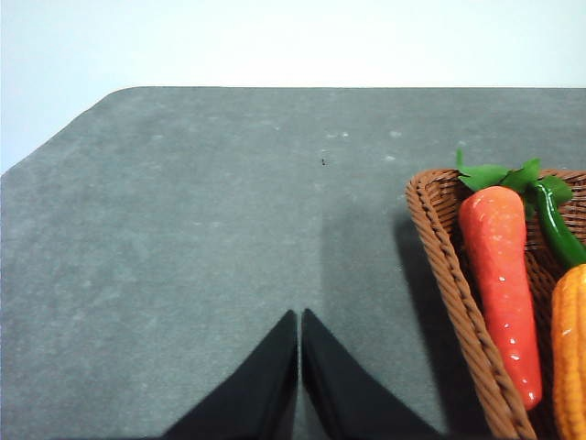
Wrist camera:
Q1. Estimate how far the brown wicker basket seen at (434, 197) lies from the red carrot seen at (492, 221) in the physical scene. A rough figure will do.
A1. Roughly 0.05 meters.

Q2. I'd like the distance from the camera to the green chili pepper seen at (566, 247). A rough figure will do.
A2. Roughly 0.28 meters.

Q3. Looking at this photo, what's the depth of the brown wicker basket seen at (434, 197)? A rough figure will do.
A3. Roughly 0.31 meters.

